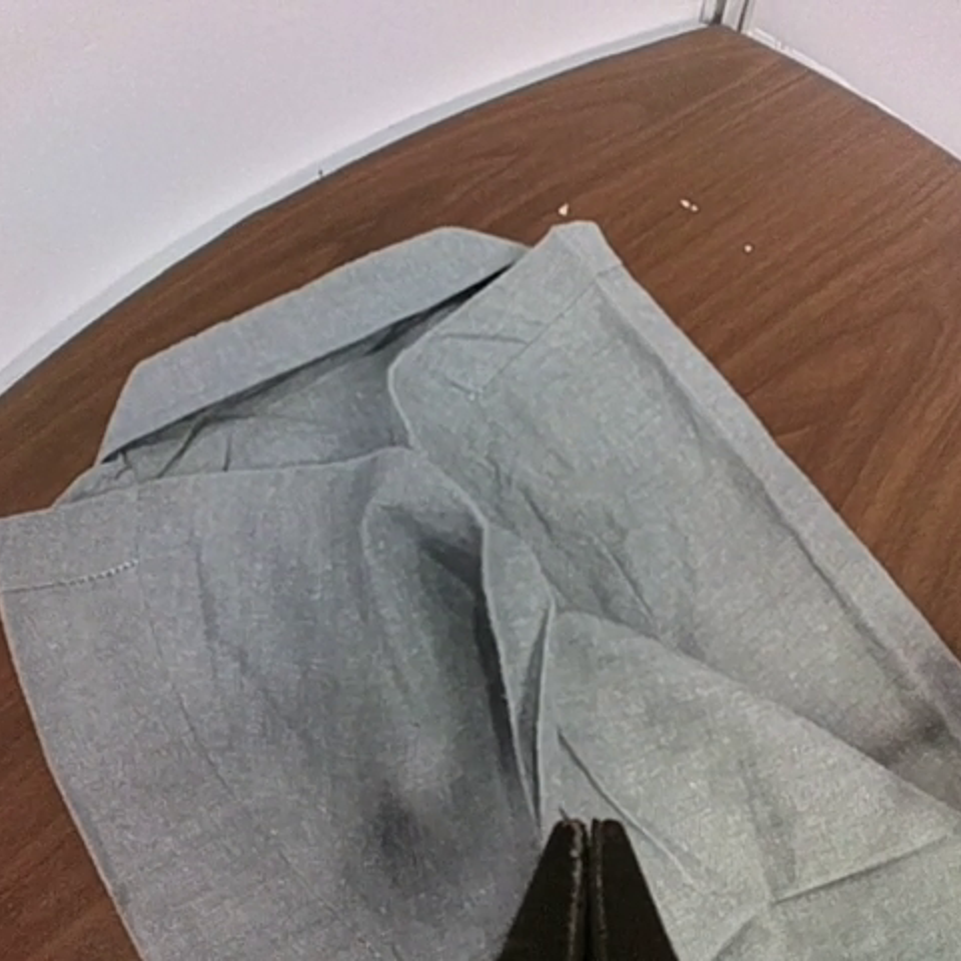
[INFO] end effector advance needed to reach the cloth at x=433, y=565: 0.088 m
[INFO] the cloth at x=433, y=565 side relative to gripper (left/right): left
